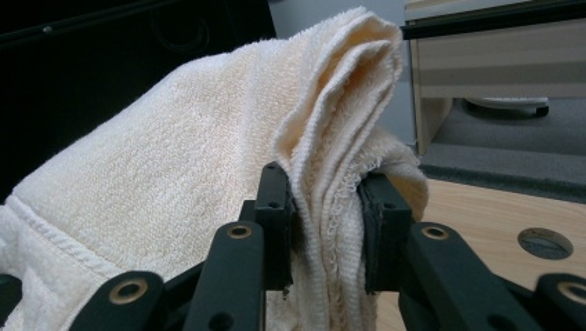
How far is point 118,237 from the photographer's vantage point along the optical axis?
0.109m

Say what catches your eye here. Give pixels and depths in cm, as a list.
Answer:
- towel [208,173]: 12.5 cm

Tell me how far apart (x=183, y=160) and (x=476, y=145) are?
5.421 ft

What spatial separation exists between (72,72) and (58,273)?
1234 millimetres

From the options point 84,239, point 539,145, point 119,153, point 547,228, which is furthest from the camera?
point 539,145

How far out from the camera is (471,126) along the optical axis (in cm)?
163.0

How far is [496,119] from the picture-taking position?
162.3cm

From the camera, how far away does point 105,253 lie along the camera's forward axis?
0.337 ft

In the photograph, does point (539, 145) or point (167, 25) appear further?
point (539, 145)

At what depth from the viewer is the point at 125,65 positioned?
45.65 inches

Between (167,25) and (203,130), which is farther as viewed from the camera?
(167,25)

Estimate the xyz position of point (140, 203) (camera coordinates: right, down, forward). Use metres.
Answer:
(-0.061, 0.015, 0.120)

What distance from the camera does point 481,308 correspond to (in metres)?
0.048

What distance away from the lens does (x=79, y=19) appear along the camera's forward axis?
3.317 ft

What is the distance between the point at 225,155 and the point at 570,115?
6.419ft

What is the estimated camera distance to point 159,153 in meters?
0.134

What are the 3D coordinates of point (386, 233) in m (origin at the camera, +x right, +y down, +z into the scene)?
(0.023, 0.017, 0.075)

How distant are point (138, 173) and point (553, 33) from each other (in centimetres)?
137.5
